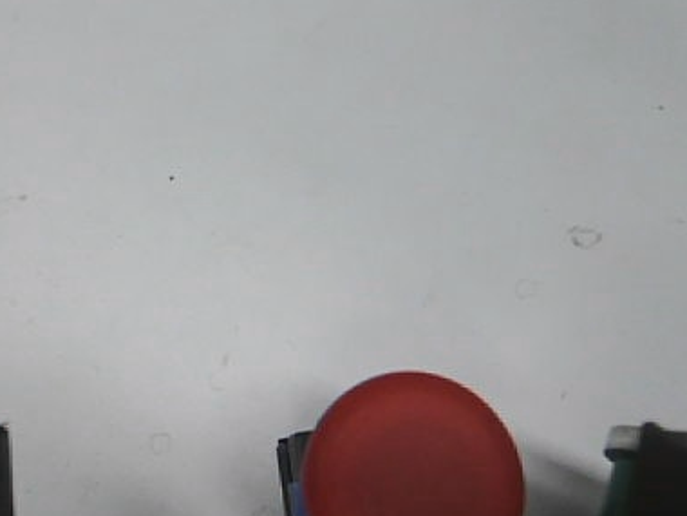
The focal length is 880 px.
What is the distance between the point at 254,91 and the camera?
253 millimetres

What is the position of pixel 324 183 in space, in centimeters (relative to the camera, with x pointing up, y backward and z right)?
(2.1, -24.7, -0.5)

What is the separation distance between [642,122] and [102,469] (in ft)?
0.59

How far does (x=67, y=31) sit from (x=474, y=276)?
133 mm

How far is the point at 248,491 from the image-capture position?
8.62 inches

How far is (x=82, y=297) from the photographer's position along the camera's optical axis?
0.748 feet

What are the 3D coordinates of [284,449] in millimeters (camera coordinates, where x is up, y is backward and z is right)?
(-45, -208, -14)

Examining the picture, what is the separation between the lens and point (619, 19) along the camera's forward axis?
27.8 centimetres

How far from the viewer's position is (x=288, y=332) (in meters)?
0.23

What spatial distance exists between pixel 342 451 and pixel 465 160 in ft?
0.41

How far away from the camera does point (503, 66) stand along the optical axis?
26.7 cm

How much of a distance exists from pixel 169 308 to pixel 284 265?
0.107 feet

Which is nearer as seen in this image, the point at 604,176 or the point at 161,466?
the point at 161,466

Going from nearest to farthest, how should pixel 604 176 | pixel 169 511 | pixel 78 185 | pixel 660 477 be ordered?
pixel 660 477 < pixel 169 511 < pixel 78 185 < pixel 604 176

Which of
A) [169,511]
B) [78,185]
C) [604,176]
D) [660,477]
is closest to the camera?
[660,477]

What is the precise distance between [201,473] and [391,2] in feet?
0.48

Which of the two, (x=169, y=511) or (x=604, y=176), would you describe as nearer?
(x=169, y=511)

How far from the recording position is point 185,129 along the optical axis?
24.7 cm

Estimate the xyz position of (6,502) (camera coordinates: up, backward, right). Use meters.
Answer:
(-0.027, -0.097, -0.037)

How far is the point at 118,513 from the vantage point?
213mm

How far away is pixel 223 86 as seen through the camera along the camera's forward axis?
0.25 m

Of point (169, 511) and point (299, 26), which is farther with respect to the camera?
point (299, 26)

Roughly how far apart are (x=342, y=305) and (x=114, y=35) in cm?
10.1
